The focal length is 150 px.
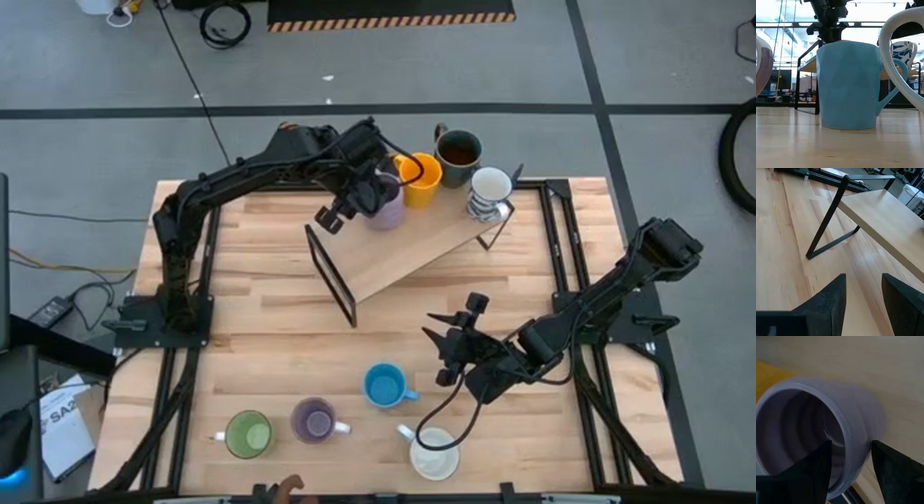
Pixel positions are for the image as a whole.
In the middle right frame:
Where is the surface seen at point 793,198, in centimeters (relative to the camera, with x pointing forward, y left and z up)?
(43.4, 13.0, 14.8)

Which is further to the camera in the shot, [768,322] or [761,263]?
[761,263]

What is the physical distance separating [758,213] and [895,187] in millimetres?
3328

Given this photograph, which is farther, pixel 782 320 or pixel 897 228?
pixel 897 228

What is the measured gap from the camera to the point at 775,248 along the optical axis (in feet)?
0.99

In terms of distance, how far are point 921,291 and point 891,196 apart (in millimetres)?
269

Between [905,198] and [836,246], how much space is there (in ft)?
8.31

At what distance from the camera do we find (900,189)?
10.248ft

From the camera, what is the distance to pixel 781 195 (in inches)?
16.66

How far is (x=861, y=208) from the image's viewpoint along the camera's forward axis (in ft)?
0.77

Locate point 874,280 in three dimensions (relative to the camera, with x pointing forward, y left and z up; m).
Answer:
(0.356, -0.082, -0.068)

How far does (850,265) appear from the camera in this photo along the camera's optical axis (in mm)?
357

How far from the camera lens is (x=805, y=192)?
484 millimetres

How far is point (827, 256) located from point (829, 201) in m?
0.25

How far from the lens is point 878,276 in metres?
0.37

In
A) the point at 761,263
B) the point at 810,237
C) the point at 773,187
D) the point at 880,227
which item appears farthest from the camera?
the point at 773,187

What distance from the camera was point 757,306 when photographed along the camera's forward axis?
0.22m
